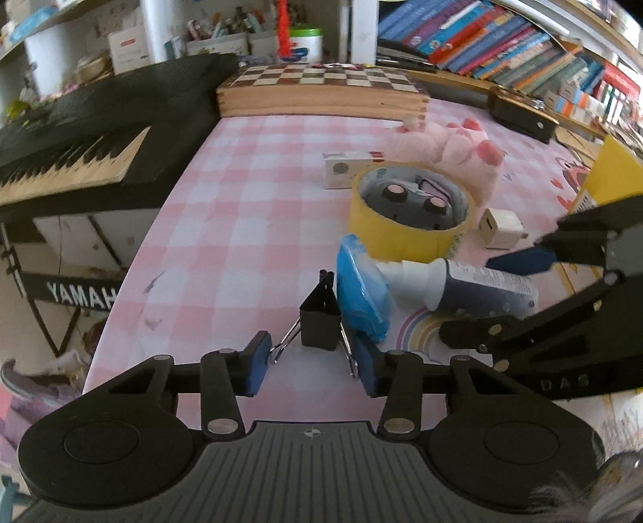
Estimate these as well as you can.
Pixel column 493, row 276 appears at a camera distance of 0.157 meters.
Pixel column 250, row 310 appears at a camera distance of 0.183 meters.
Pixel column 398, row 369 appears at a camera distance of 0.086 meters.
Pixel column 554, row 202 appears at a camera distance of 0.267 meters.
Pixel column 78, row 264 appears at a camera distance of 0.945 meters.
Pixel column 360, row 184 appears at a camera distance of 0.199 meters.
